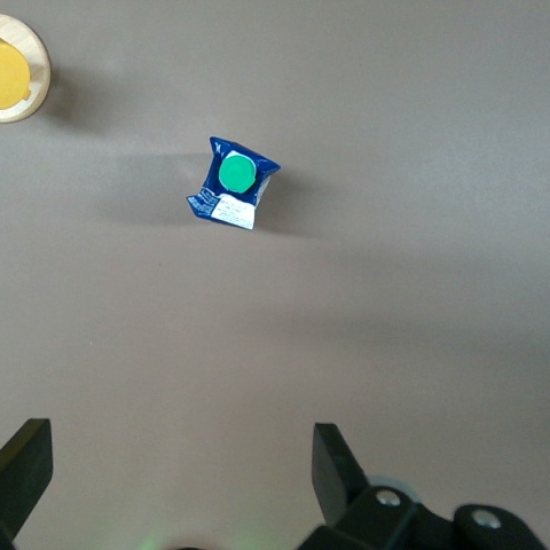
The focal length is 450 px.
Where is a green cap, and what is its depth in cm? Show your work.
Location: (236, 174)
Edge pixels: (221, 165), (254, 181)
Size in the image = sqrt((254 - 221)^2 + (181 - 165)^2) = 37 px
Real size: about 3.3 cm
Distance from the camera = focal length * real size / size in the image = 450 * 3.3 / 37 = 40.1 cm
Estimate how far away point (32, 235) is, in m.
0.622
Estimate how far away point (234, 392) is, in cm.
64.9
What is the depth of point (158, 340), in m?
0.641
